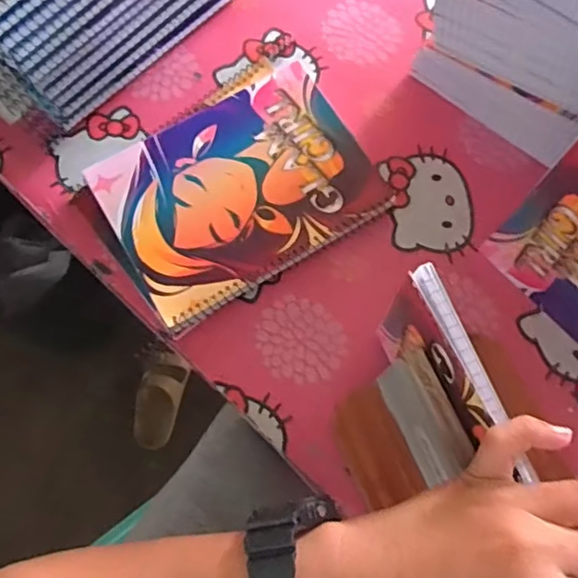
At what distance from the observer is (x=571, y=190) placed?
14.03 inches

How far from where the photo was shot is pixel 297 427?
1.388 ft

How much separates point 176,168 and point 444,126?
0.220 metres

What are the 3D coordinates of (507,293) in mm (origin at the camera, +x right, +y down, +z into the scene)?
(163, 3, 440)

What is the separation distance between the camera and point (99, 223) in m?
0.466

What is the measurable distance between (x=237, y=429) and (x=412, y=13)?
0.387 meters

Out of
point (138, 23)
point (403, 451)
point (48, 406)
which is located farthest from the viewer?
point (48, 406)

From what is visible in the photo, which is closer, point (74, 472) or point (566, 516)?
point (566, 516)

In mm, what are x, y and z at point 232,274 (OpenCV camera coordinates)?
(-43, -11, 442)

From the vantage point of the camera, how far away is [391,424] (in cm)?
41.3

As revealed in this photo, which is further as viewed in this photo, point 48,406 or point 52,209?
point 48,406

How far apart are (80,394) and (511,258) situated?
1.046m

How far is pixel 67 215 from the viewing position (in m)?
0.471

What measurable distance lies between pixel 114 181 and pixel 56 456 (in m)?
1.012

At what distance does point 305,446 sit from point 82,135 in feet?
1.011

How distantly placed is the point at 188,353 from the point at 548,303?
0.877 feet

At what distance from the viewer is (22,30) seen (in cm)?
39.6

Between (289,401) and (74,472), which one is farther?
(74,472)

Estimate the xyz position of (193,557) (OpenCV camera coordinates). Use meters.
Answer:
(-0.048, 0.134, 0.294)

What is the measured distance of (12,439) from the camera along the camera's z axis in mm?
1290

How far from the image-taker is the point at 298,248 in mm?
443

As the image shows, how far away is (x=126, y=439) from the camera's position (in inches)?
51.21

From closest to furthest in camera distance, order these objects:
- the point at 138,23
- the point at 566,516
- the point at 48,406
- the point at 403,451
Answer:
the point at 566,516
the point at 403,451
the point at 138,23
the point at 48,406
